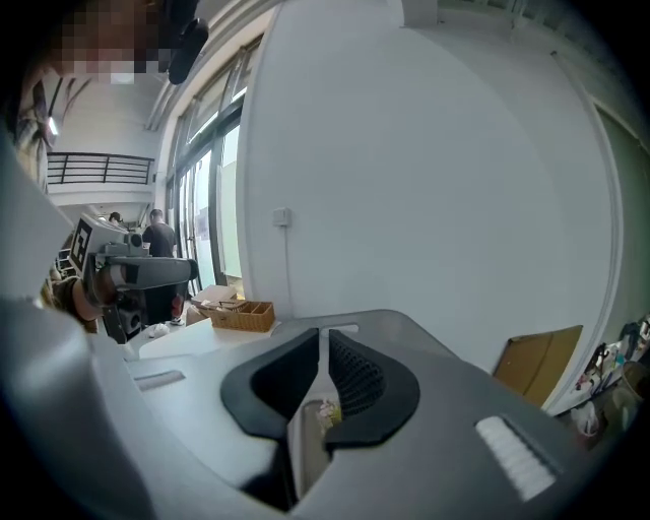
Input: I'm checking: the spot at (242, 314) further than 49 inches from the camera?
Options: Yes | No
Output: No
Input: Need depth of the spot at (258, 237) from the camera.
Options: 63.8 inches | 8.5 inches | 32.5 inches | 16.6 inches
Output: 32.5 inches
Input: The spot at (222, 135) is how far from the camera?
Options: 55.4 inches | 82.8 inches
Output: 55.4 inches
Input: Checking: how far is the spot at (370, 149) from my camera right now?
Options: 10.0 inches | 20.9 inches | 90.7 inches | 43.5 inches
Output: 20.9 inches
